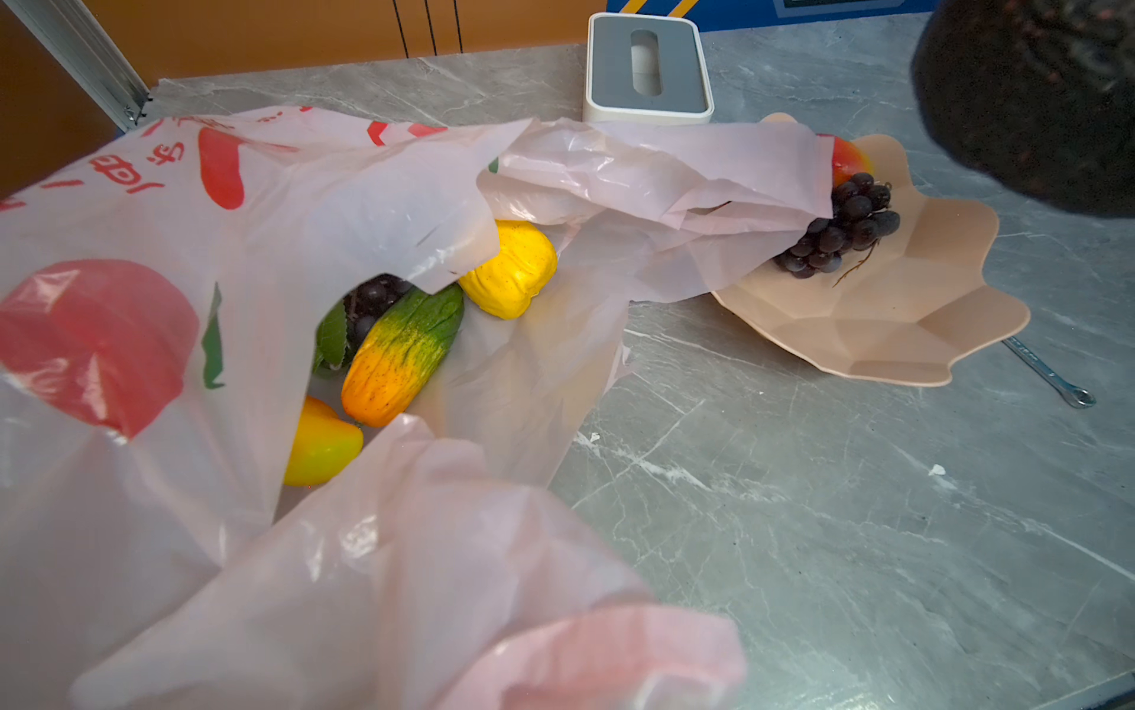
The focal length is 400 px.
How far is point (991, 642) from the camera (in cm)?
24.2
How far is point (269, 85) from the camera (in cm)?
47.0
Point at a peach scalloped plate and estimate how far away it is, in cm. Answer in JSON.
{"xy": [891, 325], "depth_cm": 32.7}
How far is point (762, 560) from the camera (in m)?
0.257
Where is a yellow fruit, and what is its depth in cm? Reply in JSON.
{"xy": [508, 271], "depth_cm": 27.9}
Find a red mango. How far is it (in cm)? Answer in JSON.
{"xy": [850, 159], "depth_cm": 33.5}
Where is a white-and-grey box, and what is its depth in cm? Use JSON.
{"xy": [649, 65], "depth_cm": 41.5}
